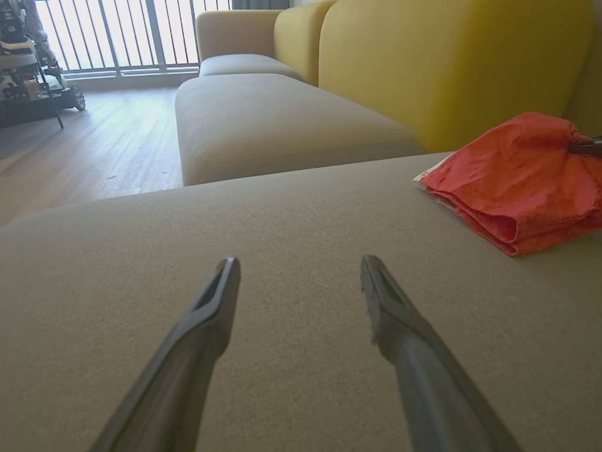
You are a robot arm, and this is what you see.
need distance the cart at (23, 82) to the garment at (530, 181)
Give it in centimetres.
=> 317.8
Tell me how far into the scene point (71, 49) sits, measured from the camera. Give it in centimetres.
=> 323.7
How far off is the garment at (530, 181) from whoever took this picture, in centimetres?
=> 31.1
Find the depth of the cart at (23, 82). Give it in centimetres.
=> 222.7
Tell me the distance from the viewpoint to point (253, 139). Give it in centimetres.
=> 67.8
